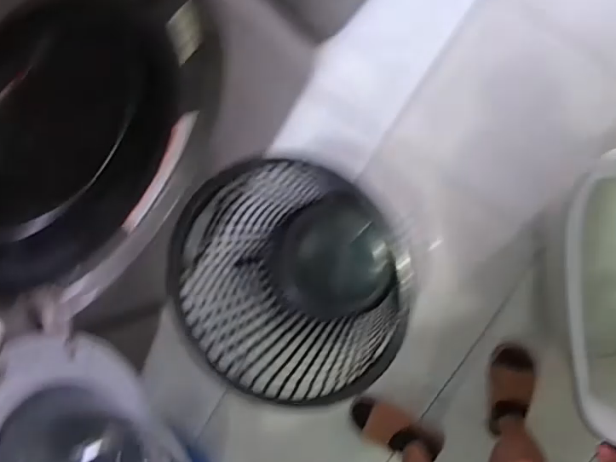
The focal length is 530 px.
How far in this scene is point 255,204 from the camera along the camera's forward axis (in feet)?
3.03

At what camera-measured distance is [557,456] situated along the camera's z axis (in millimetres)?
994

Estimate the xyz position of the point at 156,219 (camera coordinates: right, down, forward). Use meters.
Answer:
(-0.267, -0.015, 0.892)

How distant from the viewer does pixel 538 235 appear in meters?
1.03

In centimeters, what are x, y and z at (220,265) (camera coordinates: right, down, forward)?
(-16.0, 6.4, 94.6)

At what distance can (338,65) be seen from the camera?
1098 mm

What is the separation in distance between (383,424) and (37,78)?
39.74 inches

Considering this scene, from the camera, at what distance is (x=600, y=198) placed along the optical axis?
91.5 cm

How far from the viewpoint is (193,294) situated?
2.833ft

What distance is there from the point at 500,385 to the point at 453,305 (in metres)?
0.20

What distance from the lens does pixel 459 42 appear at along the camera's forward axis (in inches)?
40.66

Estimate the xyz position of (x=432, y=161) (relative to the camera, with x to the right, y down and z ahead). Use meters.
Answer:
(0.262, -0.146, 1.077)

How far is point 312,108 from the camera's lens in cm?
111.7

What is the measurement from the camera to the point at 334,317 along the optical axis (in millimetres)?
1112
